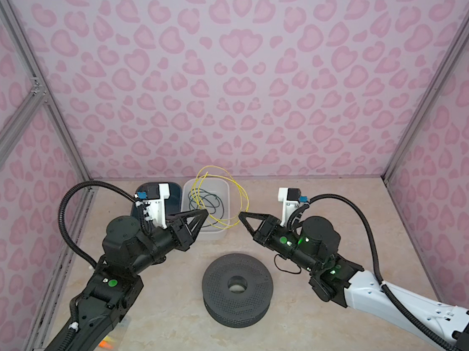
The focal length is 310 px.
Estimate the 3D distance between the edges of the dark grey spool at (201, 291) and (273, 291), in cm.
20.1
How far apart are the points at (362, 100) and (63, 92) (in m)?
0.957
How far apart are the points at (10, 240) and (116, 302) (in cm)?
50.5
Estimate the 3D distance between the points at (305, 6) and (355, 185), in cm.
66.7
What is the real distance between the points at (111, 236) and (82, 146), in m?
0.752
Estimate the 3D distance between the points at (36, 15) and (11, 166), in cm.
40.2
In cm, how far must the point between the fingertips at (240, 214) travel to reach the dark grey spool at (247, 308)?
27.1
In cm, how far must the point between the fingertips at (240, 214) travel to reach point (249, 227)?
4.4
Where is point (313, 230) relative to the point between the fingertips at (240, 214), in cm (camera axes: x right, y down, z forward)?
12.5, 2.6, -15.7
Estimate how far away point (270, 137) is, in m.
1.128
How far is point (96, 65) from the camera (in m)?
0.928
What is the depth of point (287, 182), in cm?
122.8
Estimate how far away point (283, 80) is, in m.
0.976
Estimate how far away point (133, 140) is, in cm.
113.3
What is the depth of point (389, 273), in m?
0.970
